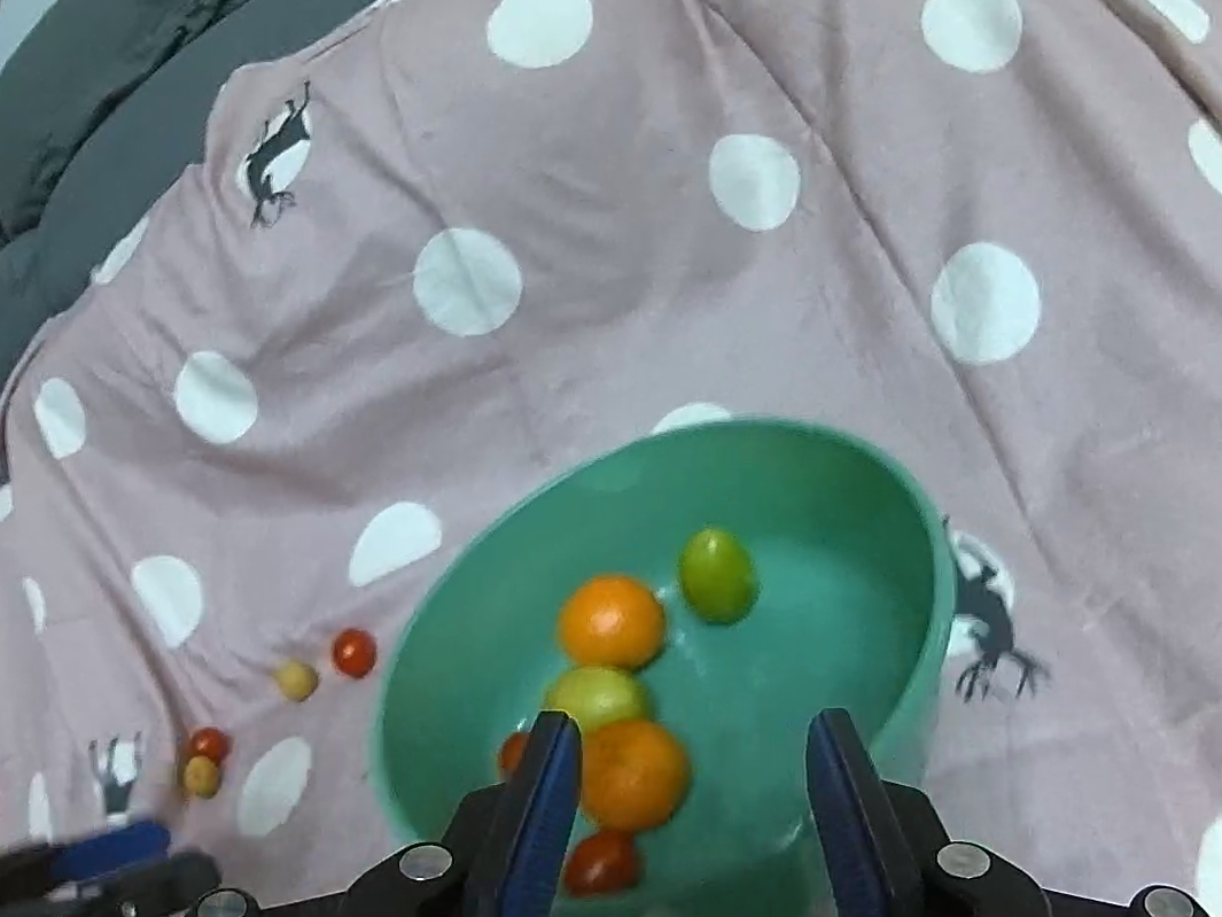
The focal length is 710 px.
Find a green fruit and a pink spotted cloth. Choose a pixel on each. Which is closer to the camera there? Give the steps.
Green fruit: pixel (718, 580), depth ≈ 29.2 cm
Pink spotted cloth: pixel (980, 176), depth ≈ 34.2 cm
Comparison: 29.2 < 34.2
Answer: green fruit
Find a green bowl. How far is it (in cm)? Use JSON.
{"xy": [847, 543], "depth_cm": 28.0}
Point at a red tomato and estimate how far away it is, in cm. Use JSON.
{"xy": [604, 864], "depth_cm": 21.8}
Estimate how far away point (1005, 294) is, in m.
0.340
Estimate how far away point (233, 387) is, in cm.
39.5
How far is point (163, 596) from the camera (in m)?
0.404
